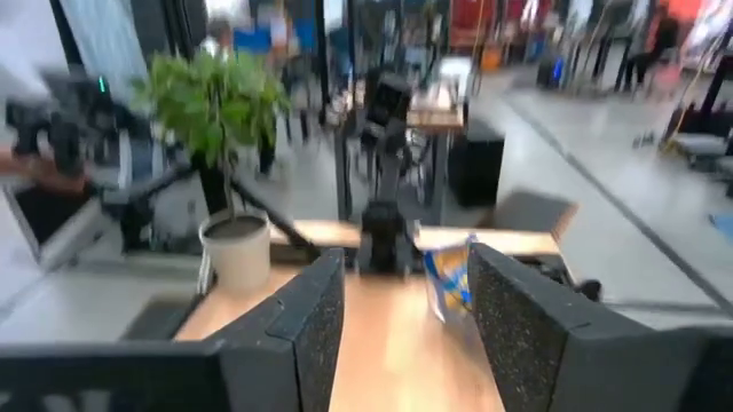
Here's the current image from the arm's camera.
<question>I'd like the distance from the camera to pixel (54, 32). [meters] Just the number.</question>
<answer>2.296</answer>
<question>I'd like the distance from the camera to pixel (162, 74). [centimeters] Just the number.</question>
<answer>54.7</answer>
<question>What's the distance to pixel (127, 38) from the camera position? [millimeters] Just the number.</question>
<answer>2969</answer>
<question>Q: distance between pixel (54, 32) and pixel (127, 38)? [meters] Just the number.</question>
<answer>0.728</answer>
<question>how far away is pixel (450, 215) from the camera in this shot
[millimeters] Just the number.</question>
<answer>2834</answer>
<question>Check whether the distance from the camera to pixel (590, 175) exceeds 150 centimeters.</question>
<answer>yes</answer>
